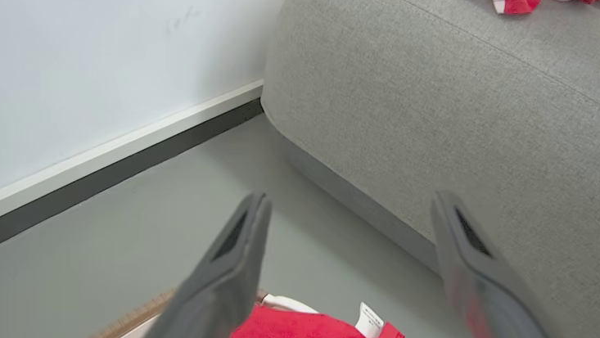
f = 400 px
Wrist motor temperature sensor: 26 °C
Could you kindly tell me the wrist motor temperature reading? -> 26 °C
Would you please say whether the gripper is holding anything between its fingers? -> No, the gripper's fingers are open and not holding anything.
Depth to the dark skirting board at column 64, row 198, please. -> 52.1 centimeters
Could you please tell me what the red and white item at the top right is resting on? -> The grey upholstered furniture
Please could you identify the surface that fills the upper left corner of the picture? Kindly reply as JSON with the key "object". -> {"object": "white wall"}
